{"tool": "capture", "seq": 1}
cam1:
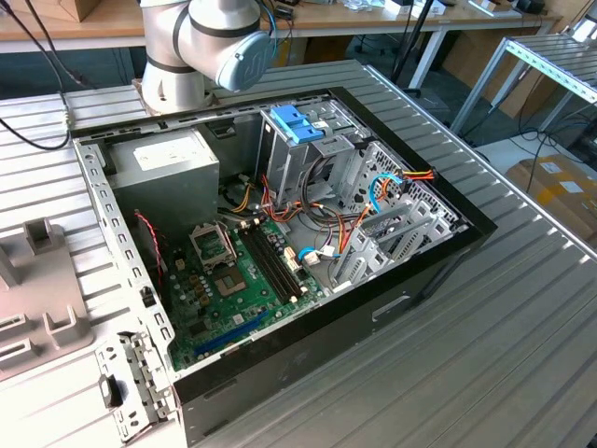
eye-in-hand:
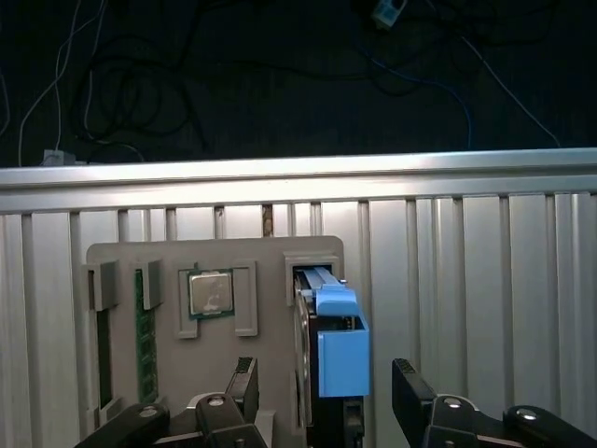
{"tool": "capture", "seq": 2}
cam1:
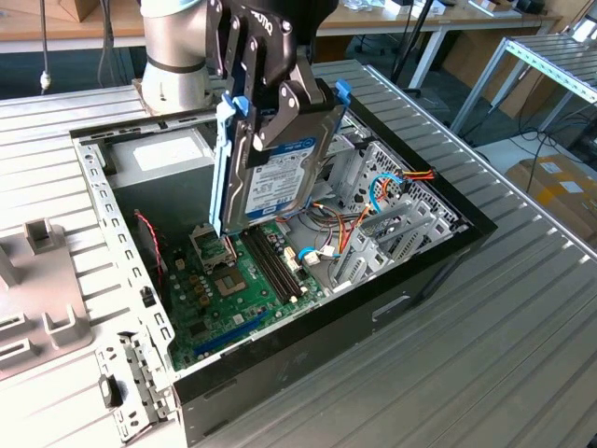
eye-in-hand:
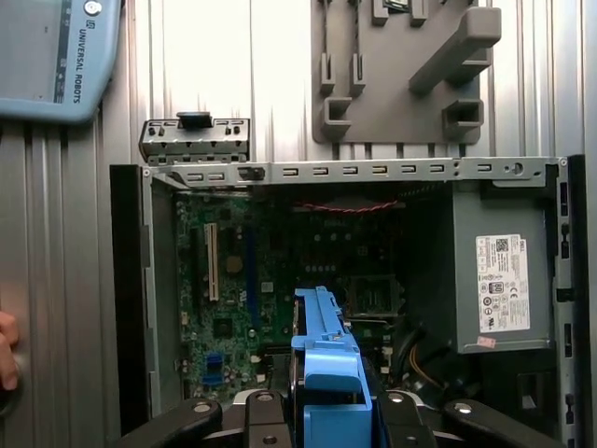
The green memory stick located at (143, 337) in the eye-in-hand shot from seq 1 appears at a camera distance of 276 mm.
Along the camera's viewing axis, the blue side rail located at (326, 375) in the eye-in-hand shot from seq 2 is 113 mm out.
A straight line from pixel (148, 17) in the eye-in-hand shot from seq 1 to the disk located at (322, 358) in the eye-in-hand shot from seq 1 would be 1281 mm long.
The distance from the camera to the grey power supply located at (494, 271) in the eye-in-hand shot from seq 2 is 295 mm.
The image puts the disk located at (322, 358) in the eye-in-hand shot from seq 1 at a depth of 145 mm.
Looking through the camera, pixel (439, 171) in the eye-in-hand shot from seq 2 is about 277 mm away.
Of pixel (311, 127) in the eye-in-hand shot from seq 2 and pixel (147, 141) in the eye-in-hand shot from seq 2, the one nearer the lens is pixel (147, 141) in the eye-in-hand shot from seq 2.
